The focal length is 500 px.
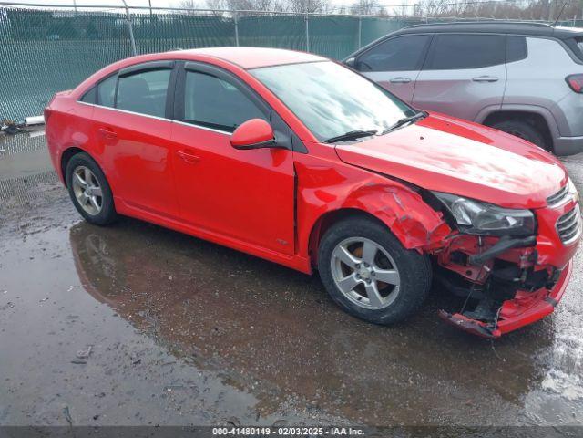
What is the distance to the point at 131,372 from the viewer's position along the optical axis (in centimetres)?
295

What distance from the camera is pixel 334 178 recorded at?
3.21m

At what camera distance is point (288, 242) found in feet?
11.6

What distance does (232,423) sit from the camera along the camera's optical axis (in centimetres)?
257

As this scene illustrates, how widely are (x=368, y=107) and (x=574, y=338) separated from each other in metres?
2.20

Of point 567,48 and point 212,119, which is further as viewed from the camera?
point 567,48

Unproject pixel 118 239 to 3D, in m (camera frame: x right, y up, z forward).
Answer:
(-1.64, -0.20, 4.72)

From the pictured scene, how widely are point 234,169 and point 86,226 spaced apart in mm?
2246

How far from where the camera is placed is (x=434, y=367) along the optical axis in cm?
295

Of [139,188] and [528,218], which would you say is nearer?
[528,218]

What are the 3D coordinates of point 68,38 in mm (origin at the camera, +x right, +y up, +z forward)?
(-4682, 3782, 10422)

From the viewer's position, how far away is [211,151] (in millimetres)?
3697

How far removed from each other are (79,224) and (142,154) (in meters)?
1.47

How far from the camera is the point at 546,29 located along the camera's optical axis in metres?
5.96

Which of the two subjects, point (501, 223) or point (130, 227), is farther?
point (130, 227)

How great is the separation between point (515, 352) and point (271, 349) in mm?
1507

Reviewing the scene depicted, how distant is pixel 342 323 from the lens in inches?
132

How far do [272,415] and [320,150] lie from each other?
1.66 meters

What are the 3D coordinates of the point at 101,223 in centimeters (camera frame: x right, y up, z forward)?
(-187, -4, 489)

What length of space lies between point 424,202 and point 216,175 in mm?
1575

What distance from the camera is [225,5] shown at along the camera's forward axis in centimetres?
2986

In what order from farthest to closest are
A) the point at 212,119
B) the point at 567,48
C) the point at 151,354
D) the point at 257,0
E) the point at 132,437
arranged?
the point at 257,0, the point at 567,48, the point at 212,119, the point at 151,354, the point at 132,437

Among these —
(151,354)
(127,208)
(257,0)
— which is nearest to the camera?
(151,354)
